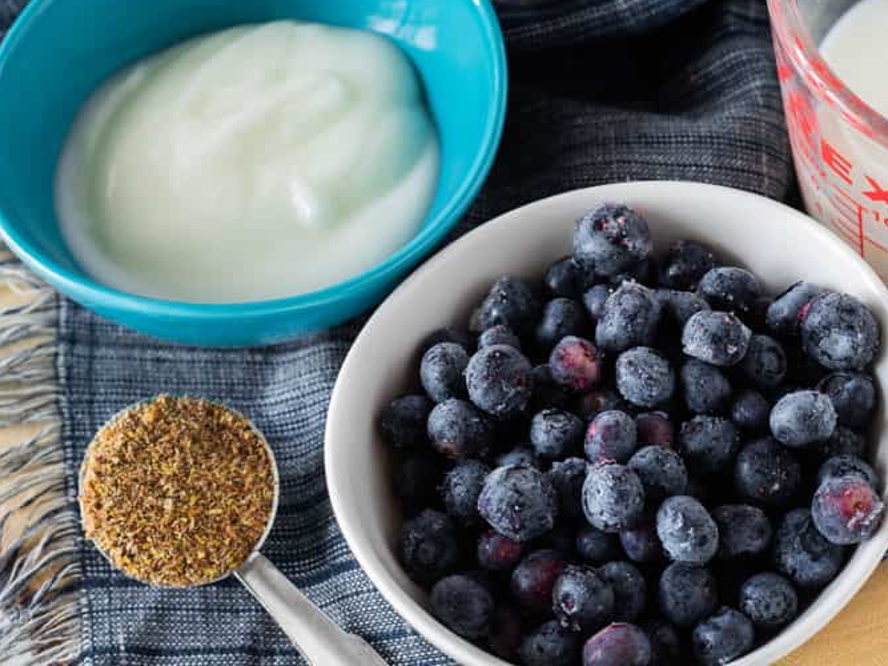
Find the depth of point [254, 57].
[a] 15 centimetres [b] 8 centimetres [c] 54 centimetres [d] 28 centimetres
c
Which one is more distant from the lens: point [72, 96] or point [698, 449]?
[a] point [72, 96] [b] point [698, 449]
a
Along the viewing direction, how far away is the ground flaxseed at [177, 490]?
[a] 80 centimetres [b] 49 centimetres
b
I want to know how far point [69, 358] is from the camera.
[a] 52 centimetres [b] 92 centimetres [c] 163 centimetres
a
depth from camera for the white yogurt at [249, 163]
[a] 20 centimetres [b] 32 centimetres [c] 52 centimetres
c
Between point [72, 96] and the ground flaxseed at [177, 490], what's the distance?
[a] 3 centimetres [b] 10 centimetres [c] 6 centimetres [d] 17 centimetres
b
